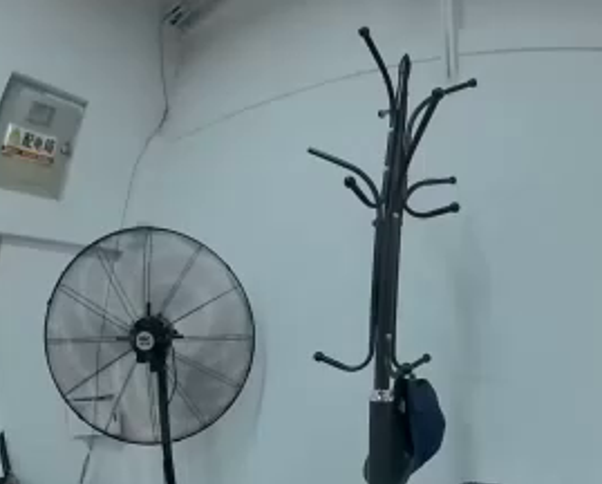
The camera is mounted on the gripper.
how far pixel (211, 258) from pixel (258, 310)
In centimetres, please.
28.8 cm.
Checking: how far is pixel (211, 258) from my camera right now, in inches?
58.9 in.
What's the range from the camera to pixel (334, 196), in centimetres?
143.9 cm.
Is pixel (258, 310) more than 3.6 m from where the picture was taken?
No.
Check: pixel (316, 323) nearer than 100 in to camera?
Yes.
